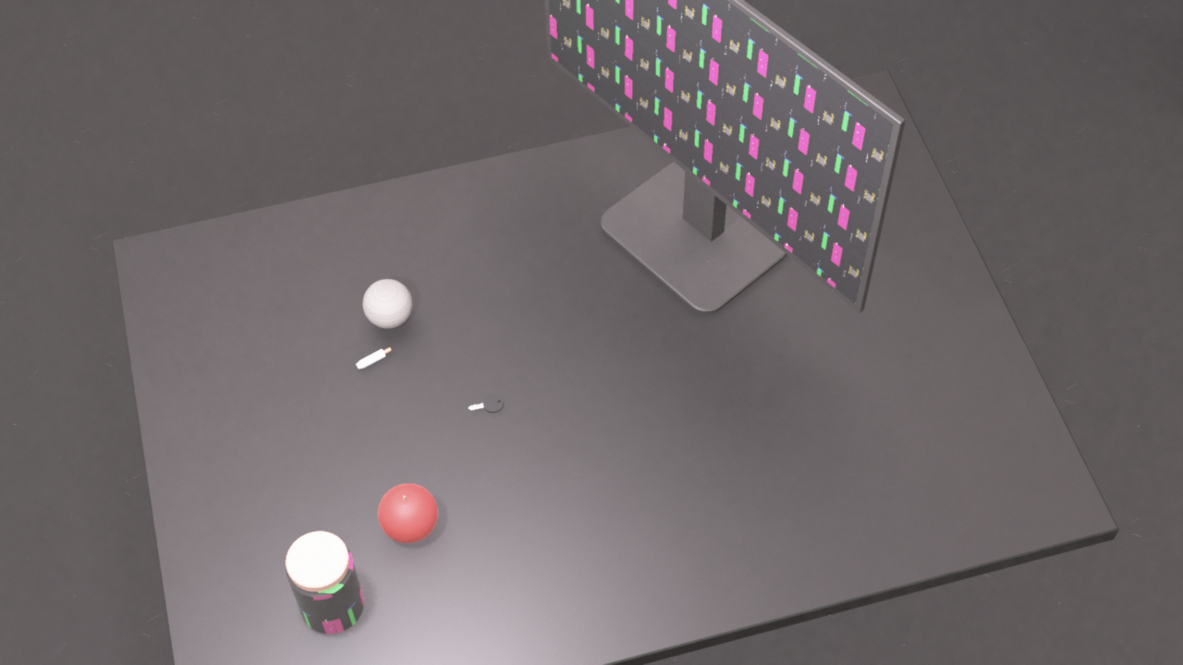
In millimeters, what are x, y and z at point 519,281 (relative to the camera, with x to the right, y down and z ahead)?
(-96, -68, 2232)

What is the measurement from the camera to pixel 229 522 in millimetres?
2039

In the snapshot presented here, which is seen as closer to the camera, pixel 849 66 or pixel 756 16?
pixel 756 16

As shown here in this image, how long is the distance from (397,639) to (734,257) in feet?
2.24

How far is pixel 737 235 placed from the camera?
225.7 centimetres

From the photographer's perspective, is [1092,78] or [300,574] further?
[1092,78]

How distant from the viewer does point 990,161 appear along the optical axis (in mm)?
3470

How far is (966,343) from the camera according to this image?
2.17m

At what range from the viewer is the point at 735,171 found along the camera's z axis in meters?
2.07

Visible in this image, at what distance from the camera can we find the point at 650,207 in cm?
228.5

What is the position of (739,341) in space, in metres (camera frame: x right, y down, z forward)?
(0.193, 0.011, 2.175)

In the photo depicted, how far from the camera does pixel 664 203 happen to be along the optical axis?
228.8 cm

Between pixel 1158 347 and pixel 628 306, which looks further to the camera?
pixel 1158 347

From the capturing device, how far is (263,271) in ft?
7.37

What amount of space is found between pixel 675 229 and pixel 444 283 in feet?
1.05

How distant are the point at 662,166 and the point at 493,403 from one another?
1.463ft

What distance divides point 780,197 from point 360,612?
2.308ft

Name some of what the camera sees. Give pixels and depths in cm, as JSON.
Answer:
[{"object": "monitor", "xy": [733, 145], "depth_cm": 203.4}, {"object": "jar", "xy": [324, 582], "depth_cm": 185.2}]
